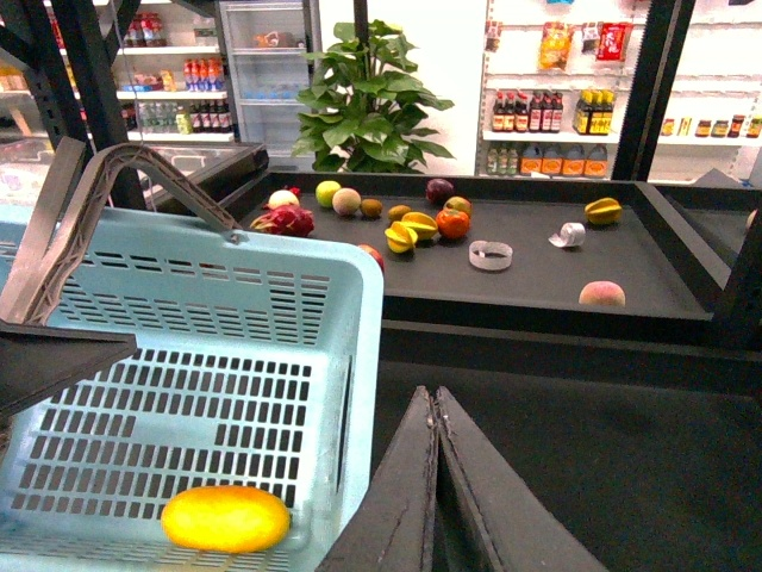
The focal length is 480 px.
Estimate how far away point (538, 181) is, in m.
1.396
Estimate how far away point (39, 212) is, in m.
0.254
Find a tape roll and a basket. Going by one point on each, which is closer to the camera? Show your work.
Tape roll: pixel (489, 253), depth: about 110.4 cm
Basket: pixel (213, 344), depth: about 54.9 cm
Depths: 54.9 < 110.4
Answer: basket
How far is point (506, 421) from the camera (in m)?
0.678
